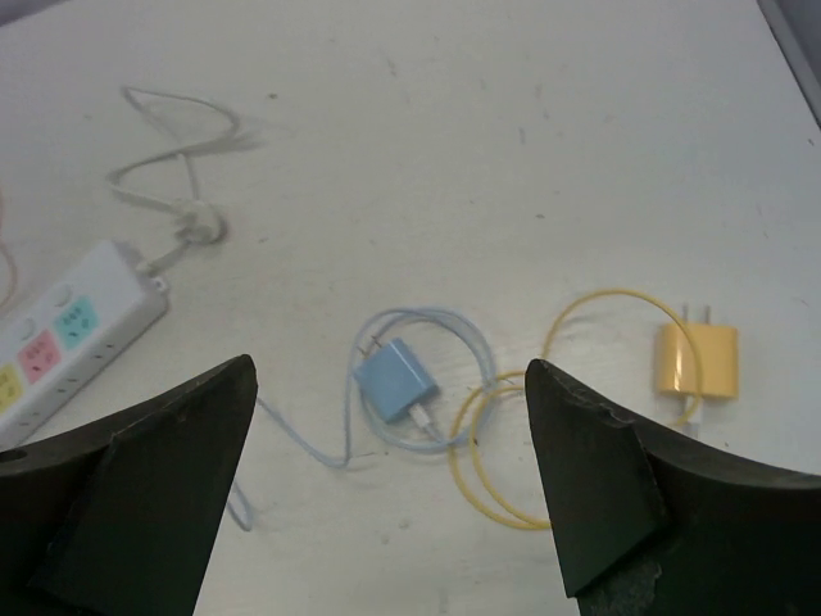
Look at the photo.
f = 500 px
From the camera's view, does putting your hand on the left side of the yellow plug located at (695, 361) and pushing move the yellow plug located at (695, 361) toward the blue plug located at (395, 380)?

No.

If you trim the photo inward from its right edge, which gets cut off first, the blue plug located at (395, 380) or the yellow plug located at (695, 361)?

The yellow plug.

